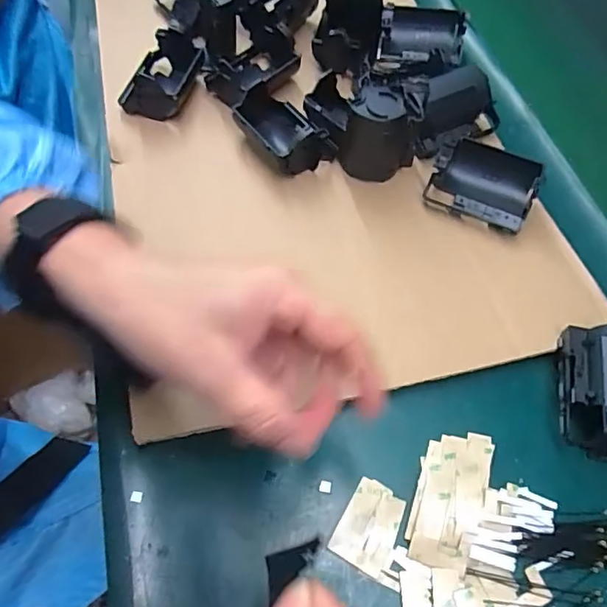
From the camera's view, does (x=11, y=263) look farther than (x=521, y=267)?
No

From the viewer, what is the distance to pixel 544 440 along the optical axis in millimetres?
304

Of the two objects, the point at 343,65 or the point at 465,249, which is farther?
the point at 343,65

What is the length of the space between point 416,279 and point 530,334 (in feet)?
0.25

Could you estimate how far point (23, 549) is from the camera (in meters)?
0.33

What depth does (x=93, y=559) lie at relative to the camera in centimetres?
36.1

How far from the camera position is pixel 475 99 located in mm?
398

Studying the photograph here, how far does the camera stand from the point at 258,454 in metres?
0.30

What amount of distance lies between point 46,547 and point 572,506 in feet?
1.05

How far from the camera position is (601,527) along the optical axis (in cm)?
27.8

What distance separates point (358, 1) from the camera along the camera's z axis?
41.4 centimetres

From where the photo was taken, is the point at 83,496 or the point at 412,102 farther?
the point at 83,496

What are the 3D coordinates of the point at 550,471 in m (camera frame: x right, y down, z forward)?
(0.138, 0.094, 0.295)

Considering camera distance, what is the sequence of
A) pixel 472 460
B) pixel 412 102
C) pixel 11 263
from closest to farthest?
pixel 11 263, pixel 472 460, pixel 412 102

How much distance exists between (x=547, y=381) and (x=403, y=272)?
11.0 cm

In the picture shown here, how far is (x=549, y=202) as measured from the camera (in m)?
0.39

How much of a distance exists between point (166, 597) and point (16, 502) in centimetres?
15.4

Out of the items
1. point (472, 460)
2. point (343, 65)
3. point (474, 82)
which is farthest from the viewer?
point (343, 65)

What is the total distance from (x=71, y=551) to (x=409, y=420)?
0.24m

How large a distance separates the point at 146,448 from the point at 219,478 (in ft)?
0.14

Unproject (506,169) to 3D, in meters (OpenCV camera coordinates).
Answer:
(0.147, -0.097, 0.382)

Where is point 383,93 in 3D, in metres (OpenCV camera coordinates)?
(0.053, -0.140, 0.352)

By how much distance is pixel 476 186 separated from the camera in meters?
0.39
